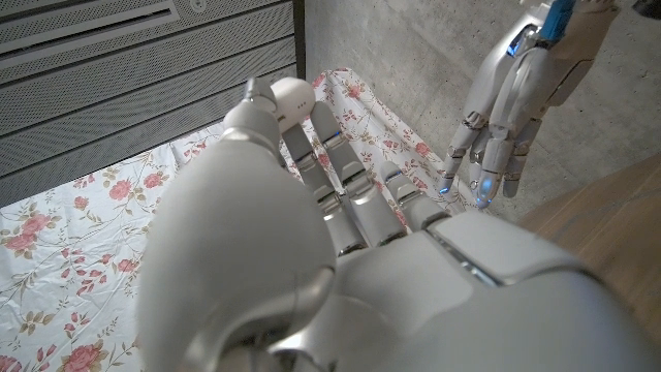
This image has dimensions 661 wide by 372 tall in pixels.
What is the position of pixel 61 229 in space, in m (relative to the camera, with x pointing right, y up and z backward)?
(-0.744, -0.099, -0.648)

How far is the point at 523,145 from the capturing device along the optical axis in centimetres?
27.7

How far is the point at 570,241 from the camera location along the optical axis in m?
0.412

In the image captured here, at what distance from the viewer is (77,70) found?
3.556ft

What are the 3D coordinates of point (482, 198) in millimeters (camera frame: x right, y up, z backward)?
(187, -8, -274)

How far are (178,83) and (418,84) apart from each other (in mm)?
1348

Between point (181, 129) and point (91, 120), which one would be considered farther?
point (181, 129)

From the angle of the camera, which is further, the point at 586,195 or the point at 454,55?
the point at 454,55

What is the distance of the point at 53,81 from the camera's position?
1.065 metres

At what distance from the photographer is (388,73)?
1.094m

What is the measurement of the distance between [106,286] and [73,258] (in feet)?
0.408

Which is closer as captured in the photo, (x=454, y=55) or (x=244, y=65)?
(x=454, y=55)

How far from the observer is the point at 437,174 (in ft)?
2.862

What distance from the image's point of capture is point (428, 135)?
104.3cm

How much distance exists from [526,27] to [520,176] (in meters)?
0.162

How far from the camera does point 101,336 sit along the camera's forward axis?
55.7cm

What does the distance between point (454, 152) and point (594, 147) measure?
0.601 m

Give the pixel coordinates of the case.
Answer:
(292, 100)
